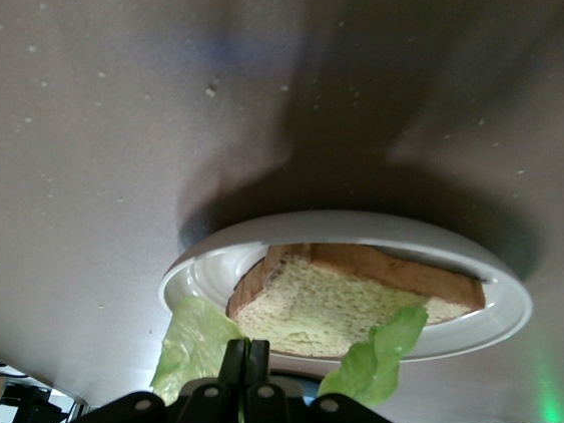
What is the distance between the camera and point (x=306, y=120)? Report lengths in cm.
13.1 centimeters

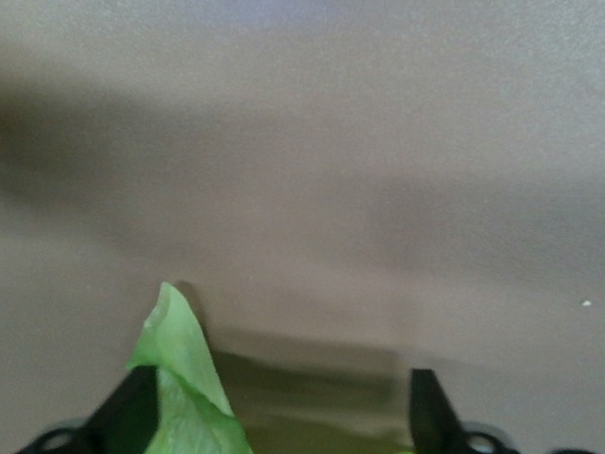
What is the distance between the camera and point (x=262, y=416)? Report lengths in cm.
17.0 centimeters

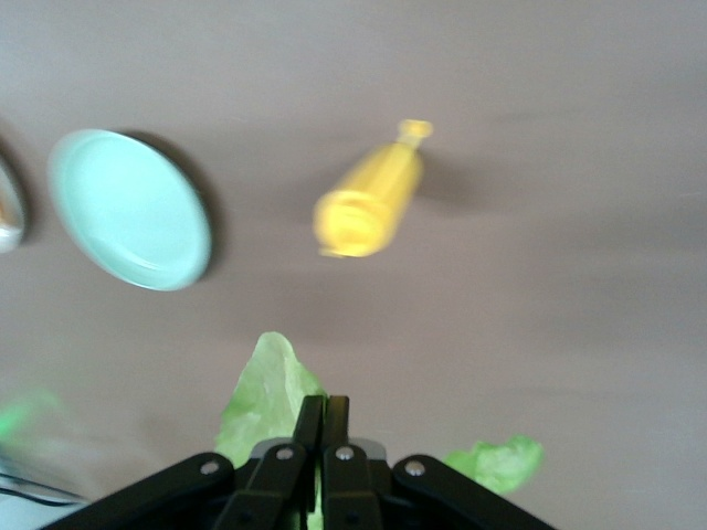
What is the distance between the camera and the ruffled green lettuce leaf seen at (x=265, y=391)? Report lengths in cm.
15.3 centimeters

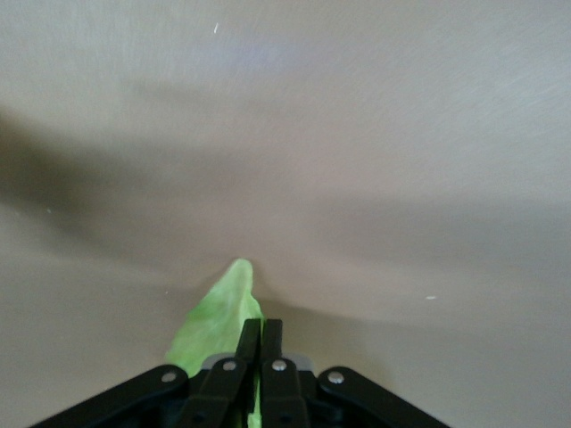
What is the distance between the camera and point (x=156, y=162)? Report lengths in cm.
16.4 centimeters

